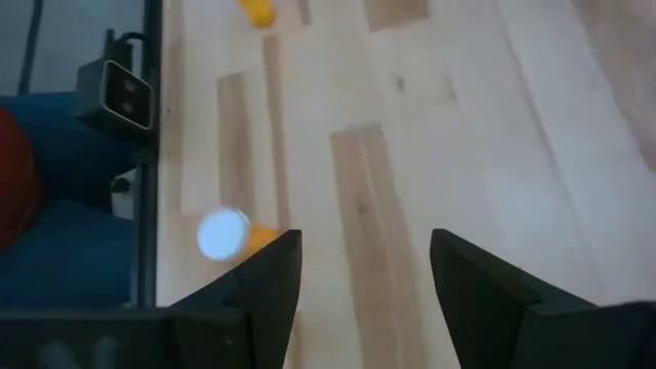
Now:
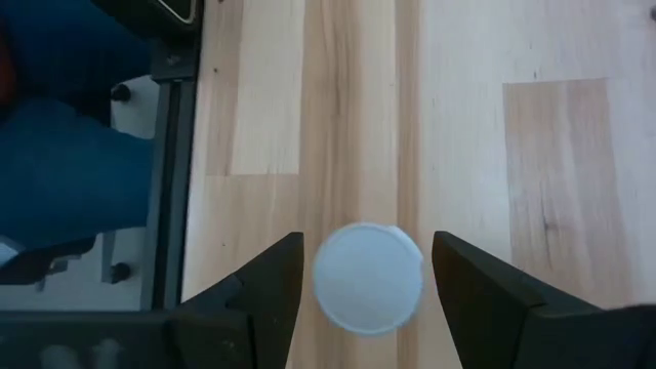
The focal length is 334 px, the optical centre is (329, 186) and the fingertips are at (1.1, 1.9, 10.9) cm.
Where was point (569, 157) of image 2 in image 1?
[367, 169]
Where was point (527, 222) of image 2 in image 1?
[349, 211]
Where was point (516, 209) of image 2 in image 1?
[342, 205]
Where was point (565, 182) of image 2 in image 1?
[366, 184]
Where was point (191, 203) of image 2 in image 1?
[159, 234]
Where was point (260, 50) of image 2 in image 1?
[193, 137]
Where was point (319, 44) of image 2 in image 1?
[227, 127]
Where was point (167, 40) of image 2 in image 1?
[138, 141]
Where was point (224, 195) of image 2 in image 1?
[178, 226]
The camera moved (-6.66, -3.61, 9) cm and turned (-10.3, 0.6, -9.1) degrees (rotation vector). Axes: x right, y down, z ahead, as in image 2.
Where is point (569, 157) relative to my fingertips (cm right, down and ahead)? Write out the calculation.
Match in image 1: (367, 169)
Lens distortion: small
Corrected for the turn = (367, 169) rotated by (10.3, -0.6, 9.1) degrees = (371, 114)
Disparity in x = 371 - 569 = -198 px
Pixels from centre = 371 - 329 = 42 px
Depth = (focal length * move right - pixels from centre * move ahead) / disparity = (334 * (-6.66) - 42 * 9) / (-198) = (-2224.44 - 378) / (-198) = -2602.44 / (-198) = 13.1 cm
Right of the camera = (x - centre x) * depth / focal length = (569 - 329) * 13.1 / 334 = 9.4 cm
Down from the camera = (y - centre y) * depth / focal length = (157 - 186) * 13.1 / 334 = -1.1 cm
Offset = (right, down, depth) - fingertips = (9.4, -1.1, 13.1) - (1.1, 1.9, 10.9) = (8.3, -3.0, 2.2) cm
Between the fingers? no
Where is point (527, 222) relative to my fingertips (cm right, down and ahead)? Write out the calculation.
Match in image 1: (349, 211)
Lens distortion: small
Corrected for the turn = (349, 211) rotated by (10.3, -0.6, 9.1) degrees = (346, 154)
Disparity in x = 346 - 527 = -181 px
Pixels from centre = 346 - 329 = 17 px
Depth = (focal length * move right - pixels from centre * move ahead) / disparity = (334 * (-6.66) - 17 * 9) / (-181) = (-2224.44 - 153) / (-181) = -2377.44 / (-181) = 13.1 cm
Right of the camera = (x - centre x) * depth / focal length = (527 - 329) * 13.1 / 334 = 7.8 cm
Down from the camera = (y - centre y) * depth / focal length = (222 - 186) * 13.1 / 334 = 1.4 cm
Offset = (right, down, depth) - fingertips = (7.8, 1.4, 13.1) - (1.1, 1.9, 10.9) = (6.7, -0.5, 2.2) cm
Between the fingers? no
